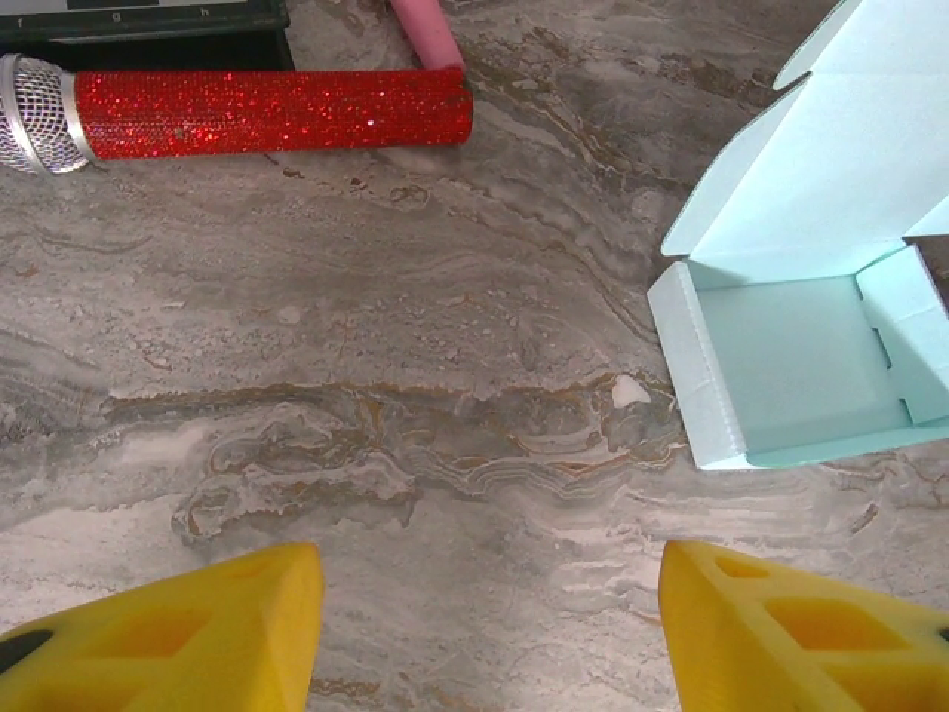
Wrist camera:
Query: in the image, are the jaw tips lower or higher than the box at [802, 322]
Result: Lower.
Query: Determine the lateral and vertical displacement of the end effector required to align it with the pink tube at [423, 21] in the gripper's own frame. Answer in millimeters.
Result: 39 mm to the left and 103 mm up.
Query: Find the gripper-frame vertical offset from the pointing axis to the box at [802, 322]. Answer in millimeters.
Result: 59 mm down.
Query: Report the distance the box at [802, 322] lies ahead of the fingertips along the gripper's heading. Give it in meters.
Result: 0.26 m.
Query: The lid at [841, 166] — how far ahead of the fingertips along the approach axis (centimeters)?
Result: 20 cm.
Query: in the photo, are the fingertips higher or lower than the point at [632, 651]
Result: Higher.
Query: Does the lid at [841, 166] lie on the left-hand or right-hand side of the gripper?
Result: Right.
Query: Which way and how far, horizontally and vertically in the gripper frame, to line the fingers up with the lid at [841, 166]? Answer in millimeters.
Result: 158 mm to the right and 37 mm up.
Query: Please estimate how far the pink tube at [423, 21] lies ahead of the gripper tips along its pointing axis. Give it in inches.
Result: 12 in.
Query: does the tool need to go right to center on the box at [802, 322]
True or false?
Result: True.
